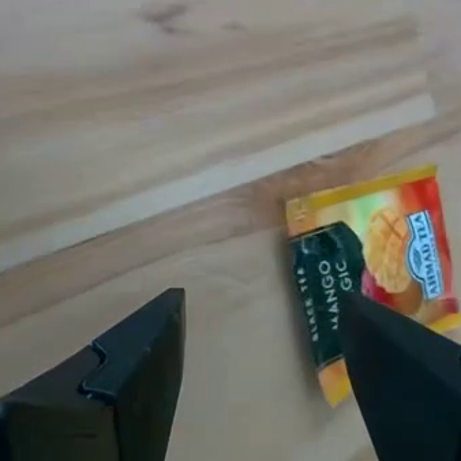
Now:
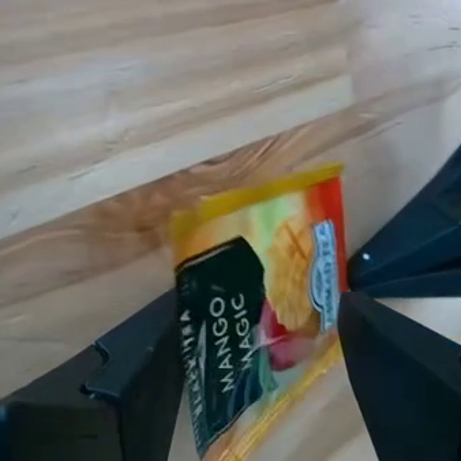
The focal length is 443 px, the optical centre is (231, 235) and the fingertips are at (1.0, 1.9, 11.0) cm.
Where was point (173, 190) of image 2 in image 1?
[303, 175]
